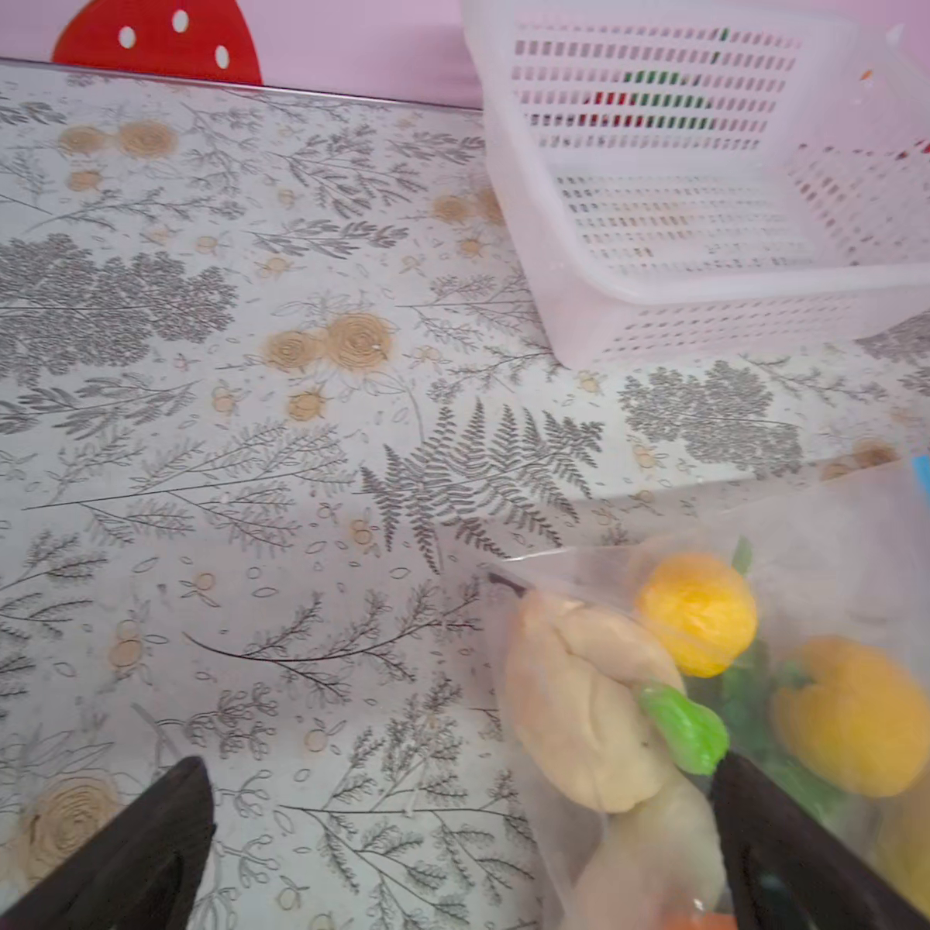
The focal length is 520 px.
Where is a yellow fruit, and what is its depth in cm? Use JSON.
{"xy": [858, 721], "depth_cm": 23.6}
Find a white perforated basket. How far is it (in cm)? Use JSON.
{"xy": [749, 191], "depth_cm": 47.3}
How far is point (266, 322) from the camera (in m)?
0.328
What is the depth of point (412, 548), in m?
0.283
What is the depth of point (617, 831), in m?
0.191
